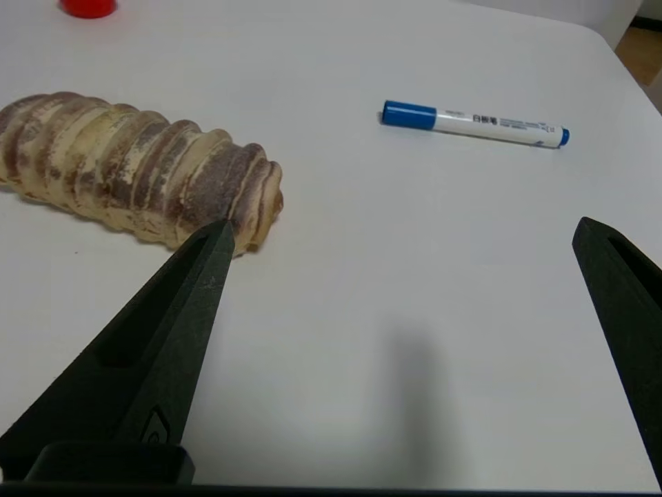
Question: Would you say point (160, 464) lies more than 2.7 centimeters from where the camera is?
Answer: Yes

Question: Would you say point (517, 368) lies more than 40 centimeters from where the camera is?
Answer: No

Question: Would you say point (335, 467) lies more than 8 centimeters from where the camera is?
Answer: Yes

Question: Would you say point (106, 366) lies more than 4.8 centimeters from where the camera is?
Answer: Yes

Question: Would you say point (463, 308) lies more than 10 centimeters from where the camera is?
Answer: Yes

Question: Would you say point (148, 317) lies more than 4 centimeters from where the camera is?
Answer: Yes

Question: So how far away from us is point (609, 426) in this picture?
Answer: About 19.3 centimeters.

